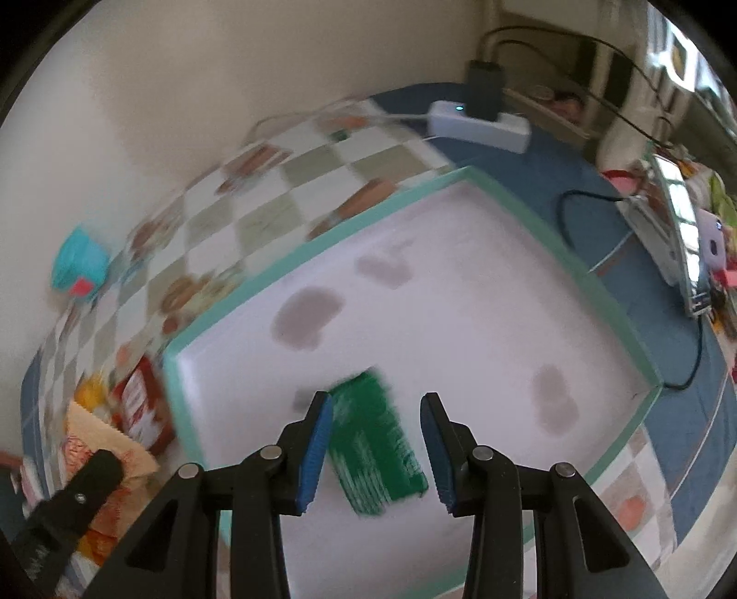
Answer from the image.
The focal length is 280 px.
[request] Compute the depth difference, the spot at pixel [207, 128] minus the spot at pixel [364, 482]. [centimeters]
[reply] 13.7 cm
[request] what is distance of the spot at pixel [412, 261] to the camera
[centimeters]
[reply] 20.4 cm
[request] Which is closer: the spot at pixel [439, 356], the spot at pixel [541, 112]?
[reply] The spot at pixel [439, 356]
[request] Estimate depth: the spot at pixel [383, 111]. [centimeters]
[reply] 30.5 cm
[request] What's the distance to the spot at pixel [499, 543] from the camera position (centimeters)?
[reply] 4.1 cm
